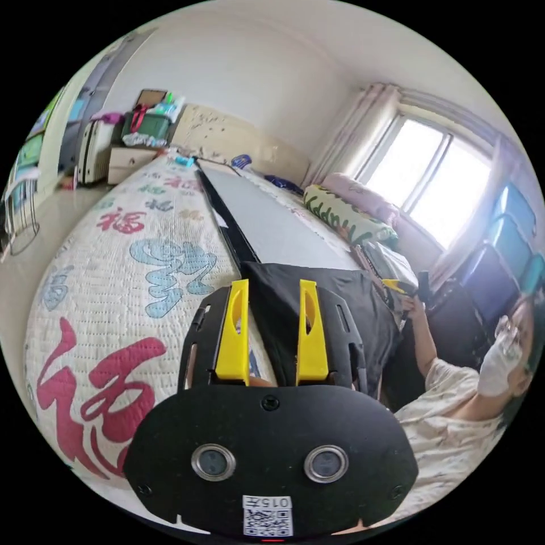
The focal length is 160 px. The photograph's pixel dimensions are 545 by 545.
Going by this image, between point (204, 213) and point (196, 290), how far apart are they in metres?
0.604

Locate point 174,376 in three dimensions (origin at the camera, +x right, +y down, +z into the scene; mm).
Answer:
(-224, 219, 277)

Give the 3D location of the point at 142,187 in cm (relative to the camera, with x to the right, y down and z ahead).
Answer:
(-97.0, -67.7, 81.6)

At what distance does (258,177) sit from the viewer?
354.3 cm

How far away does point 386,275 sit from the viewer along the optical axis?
58.22 inches

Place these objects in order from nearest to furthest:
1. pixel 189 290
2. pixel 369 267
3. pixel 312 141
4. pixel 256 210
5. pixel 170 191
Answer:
pixel 189 290, pixel 170 191, pixel 256 210, pixel 369 267, pixel 312 141

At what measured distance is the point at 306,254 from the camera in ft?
3.387

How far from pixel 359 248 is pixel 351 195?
148.1 centimetres

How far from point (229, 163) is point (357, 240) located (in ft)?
10.667

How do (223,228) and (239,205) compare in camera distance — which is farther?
(239,205)

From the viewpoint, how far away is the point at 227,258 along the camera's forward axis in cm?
67.9

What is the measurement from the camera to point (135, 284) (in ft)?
1.234

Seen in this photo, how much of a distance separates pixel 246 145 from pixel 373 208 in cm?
334.8

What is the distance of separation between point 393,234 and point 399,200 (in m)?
1.881

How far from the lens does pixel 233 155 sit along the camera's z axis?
10.573 feet

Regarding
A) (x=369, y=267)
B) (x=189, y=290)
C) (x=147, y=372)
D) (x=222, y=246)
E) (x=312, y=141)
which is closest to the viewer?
(x=147, y=372)

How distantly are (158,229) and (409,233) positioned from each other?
3.973 meters

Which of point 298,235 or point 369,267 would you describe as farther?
point 369,267

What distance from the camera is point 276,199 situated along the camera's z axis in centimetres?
224.1

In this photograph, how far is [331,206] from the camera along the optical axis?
2696mm

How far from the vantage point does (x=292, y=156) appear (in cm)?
390.5

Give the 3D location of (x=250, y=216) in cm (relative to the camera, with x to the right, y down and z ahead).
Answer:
(-17.4, -46.7, 112.7)

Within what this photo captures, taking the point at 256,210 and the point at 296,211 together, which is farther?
the point at 296,211
